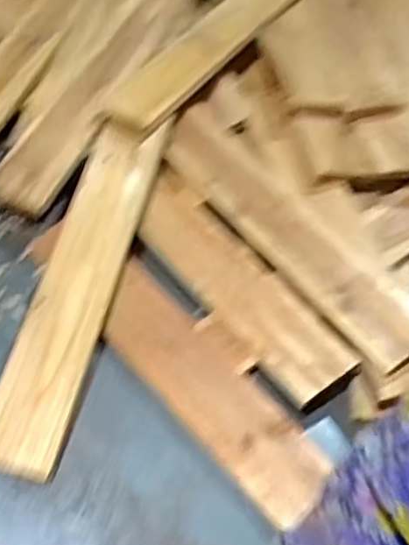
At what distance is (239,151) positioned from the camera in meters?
0.81

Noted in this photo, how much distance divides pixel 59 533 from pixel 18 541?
0.122ft

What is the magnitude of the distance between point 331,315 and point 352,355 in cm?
5.0

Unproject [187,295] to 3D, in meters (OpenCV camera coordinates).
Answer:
(-0.020, 0.028, 0.717)

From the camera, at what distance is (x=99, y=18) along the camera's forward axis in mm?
854

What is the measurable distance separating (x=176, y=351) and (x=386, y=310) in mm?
227

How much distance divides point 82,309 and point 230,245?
7.69 inches

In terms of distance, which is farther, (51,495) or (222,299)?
(222,299)

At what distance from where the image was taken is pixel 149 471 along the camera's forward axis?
58.1 cm

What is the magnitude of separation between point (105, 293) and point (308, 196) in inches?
11.37

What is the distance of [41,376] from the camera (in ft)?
1.95

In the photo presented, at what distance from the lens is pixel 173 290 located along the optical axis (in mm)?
720

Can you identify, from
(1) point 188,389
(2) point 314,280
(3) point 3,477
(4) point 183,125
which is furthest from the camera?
(4) point 183,125

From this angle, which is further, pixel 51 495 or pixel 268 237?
pixel 268 237

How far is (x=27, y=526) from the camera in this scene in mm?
530

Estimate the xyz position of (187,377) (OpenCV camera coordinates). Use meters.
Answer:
(-0.017, 0.109, 0.629)

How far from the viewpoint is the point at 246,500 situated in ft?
1.86

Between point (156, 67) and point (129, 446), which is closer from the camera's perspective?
point (129, 446)

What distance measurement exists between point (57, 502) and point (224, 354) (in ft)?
0.74

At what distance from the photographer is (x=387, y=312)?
65.7cm

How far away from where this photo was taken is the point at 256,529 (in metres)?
0.55

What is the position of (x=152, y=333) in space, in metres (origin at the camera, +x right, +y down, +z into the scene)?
(-0.055, 0.065, 0.648)

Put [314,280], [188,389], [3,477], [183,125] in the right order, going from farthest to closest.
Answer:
1. [183,125]
2. [314,280]
3. [188,389]
4. [3,477]
